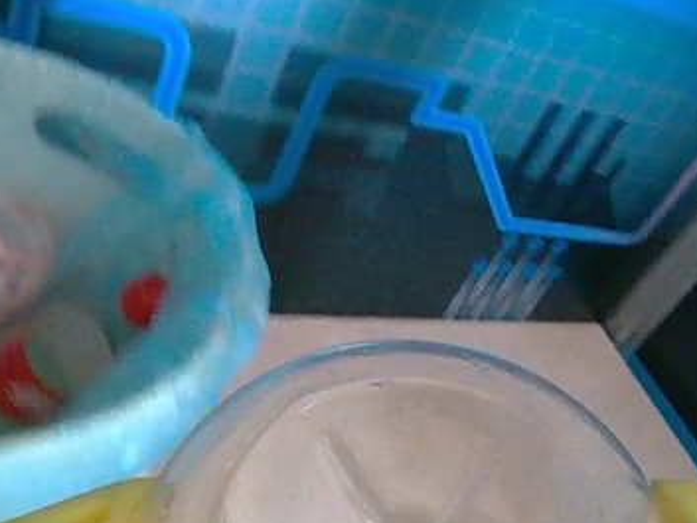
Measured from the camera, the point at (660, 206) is 868 mm away.
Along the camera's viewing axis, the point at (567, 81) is 689 mm out.
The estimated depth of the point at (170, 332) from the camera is 333 mm.
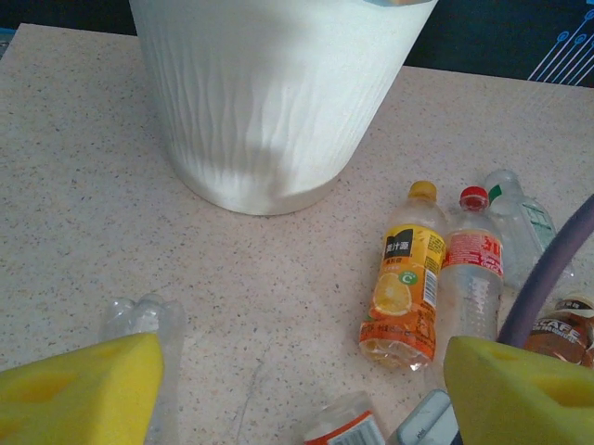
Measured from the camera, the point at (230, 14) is 208 mm away.
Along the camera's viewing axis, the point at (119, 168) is 399 mm out.
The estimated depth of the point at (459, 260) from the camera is 355 mm.
